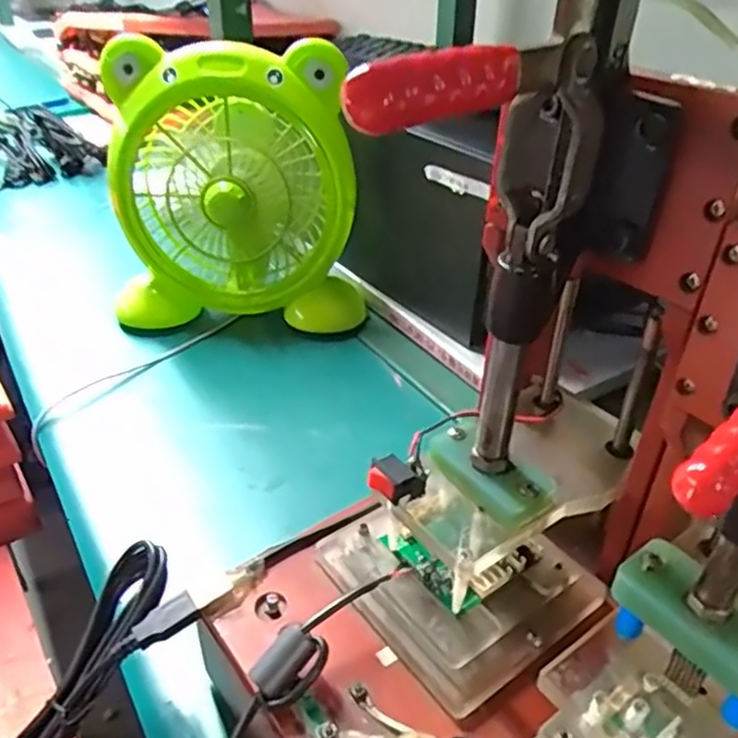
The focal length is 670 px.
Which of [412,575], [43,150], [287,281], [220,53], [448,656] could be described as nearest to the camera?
[448,656]

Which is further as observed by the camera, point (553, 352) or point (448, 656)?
point (553, 352)

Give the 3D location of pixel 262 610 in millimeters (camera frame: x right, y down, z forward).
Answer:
(-53, 121, 334)

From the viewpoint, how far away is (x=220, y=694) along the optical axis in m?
0.38

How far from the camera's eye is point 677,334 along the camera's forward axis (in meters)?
0.25

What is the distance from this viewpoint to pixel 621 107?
232mm

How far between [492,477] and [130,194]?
20.78 inches

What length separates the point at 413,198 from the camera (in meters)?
0.73

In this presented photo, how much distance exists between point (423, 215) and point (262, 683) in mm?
570

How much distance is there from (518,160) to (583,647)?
0.20 meters

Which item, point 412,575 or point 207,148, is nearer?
point 412,575

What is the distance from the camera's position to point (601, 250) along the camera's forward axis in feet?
0.86

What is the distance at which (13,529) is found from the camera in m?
0.79

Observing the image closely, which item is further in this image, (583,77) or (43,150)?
(43,150)

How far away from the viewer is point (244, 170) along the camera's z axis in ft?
2.22

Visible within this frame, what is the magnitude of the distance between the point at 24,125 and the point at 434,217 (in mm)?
814

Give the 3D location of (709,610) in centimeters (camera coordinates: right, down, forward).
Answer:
(12.0, 8.5, 23.5)

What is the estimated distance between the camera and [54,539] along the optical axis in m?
1.36

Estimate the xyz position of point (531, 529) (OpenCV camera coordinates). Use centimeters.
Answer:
(7.4, 7.3, 30.4)

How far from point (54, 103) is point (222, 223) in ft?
3.50

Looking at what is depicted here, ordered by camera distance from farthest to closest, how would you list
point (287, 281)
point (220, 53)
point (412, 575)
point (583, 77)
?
point (287, 281)
point (220, 53)
point (412, 575)
point (583, 77)

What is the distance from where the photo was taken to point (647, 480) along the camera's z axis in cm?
30.8

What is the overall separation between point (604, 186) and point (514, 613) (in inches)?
7.68
